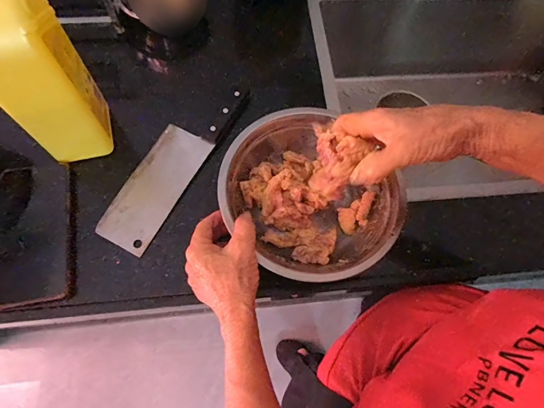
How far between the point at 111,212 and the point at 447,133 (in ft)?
1.214

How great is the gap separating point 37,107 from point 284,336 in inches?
40.50

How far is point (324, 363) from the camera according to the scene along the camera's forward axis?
1.329 feet

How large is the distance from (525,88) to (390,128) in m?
0.722

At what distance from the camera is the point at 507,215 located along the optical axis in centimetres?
46.9

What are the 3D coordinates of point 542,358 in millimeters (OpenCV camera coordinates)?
(163, 93, 212)

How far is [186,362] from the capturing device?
3.656 feet

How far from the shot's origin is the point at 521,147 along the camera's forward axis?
0.283 m

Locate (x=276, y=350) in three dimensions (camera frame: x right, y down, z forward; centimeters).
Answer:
(1.3, 46.6, 112.1)

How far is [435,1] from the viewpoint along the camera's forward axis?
2.114ft

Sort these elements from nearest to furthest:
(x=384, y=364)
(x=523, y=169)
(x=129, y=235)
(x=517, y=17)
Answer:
(x=523, y=169), (x=384, y=364), (x=129, y=235), (x=517, y=17)

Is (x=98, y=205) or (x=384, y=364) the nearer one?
(x=384, y=364)

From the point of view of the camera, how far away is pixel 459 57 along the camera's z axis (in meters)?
0.767

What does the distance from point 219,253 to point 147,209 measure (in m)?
0.134

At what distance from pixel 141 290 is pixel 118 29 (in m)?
0.386

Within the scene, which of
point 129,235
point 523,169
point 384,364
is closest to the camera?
point 523,169

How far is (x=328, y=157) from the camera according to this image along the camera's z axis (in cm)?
34.0

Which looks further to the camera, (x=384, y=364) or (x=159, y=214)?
(x=159, y=214)

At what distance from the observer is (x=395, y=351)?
1.178 ft

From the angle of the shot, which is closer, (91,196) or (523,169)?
(523,169)

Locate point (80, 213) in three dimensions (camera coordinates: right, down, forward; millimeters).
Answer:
(-236, 12, 433)

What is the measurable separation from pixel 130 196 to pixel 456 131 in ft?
1.180

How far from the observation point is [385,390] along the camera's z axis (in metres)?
0.286
